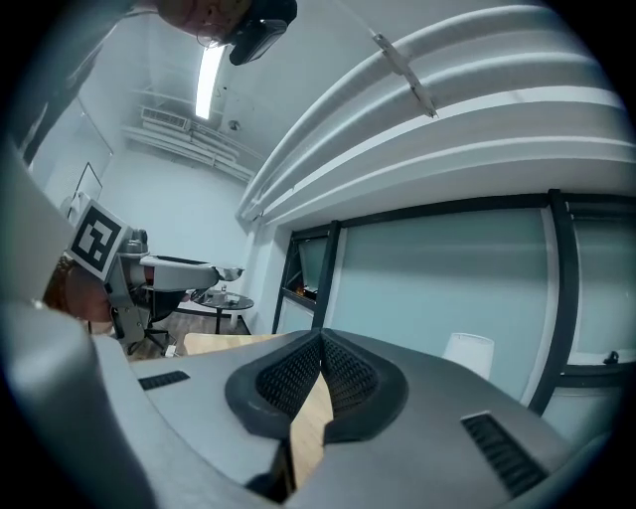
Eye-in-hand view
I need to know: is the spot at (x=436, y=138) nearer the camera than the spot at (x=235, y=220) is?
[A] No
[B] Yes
B
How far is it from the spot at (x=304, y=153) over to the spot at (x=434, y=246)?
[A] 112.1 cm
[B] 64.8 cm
A
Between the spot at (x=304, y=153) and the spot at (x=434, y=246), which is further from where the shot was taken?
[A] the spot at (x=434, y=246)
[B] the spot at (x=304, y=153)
B
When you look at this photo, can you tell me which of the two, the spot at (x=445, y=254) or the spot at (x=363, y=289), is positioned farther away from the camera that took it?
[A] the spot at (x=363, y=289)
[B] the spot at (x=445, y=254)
A
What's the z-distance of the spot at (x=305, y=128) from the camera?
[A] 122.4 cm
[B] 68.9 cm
B
